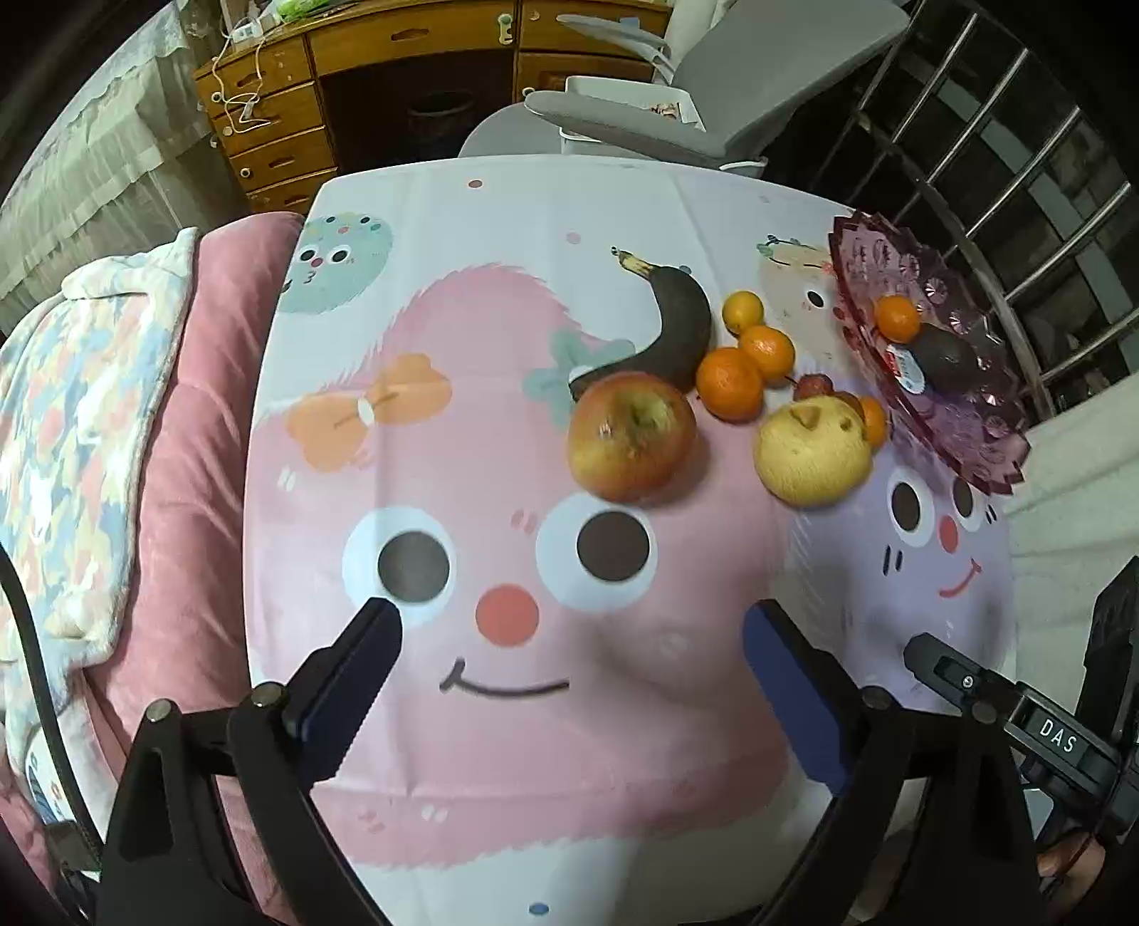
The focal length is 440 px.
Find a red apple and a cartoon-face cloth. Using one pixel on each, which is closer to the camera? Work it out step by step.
Red apple: at (631, 437), depth ≈ 19.7 cm
Cartoon-face cloth: at (497, 498), depth ≈ 24.4 cm
Compare the depths: 19.7 < 24.4
Closer: red apple
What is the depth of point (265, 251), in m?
0.432
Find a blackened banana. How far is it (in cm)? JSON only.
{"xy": [669, 328], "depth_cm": 26.0}
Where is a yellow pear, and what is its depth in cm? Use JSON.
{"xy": [812, 452], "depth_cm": 20.9}
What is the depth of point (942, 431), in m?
0.288
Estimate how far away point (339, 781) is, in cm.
18.8
